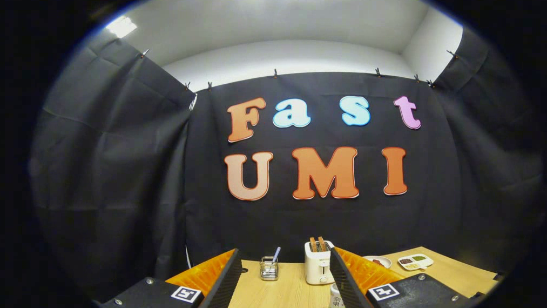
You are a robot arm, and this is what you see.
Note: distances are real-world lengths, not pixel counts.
distance from point 281,237 to point 145,250 - 29.7 inches
point 145,250 camera range - 23.4 inches
measured depth of point 424,108 - 34.7 inches
point 148,138 range from camera - 31.9 inches
point 281,237 observed depth - 31.6 inches
sensor-to-point 271,49 distance - 71.7 inches
distance from camera to point 194,160 - 41.7 inches
point 194,160–point 424,108 distance - 64.6 inches
